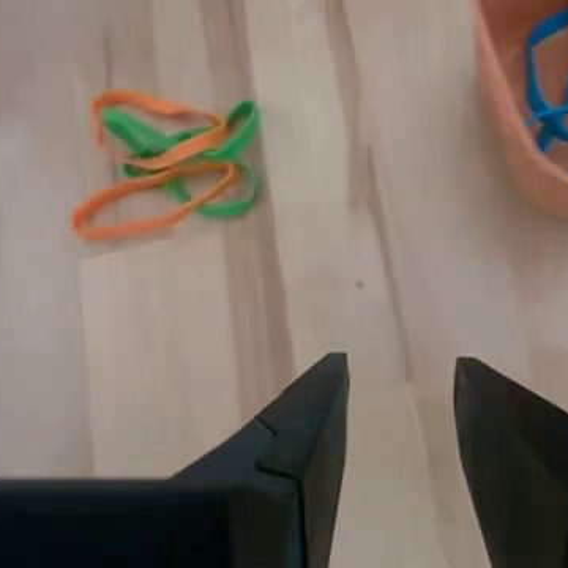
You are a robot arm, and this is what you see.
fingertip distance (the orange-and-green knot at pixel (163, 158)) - 6.6 in
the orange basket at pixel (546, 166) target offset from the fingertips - right 1.8 in, up 1.4 in, forward 2.3 in
